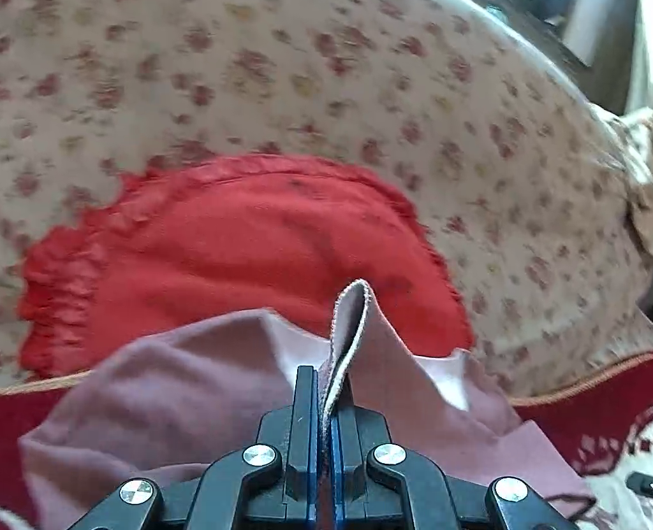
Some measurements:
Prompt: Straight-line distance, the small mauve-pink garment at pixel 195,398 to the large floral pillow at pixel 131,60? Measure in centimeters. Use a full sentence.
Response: The distance separating the small mauve-pink garment at pixel 195,398 and the large floral pillow at pixel 131,60 is roughly 31.7cm.

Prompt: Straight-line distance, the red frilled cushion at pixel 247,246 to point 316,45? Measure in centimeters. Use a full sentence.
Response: The distance separating the red frilled cushion at pixel 247,246 and point 316,45 is roughly 25.1cm.

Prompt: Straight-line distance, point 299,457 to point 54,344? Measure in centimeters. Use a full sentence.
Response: The distance separating point 299,457 and point 54,344 is roughly 22.9cm.

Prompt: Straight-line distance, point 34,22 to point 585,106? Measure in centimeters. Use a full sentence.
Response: The distance separating point 34,22 and point 585,106 is roughly 81.8cm.

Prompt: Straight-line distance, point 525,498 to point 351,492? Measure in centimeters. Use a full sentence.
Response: The distance separating point 525,498 and point 351,492 is roughly 3.6cm.

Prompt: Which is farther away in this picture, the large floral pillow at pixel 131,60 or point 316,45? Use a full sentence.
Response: For the large floral pillow at pixel 131,60 versus point 316,45, the deeper object is point 316,45.

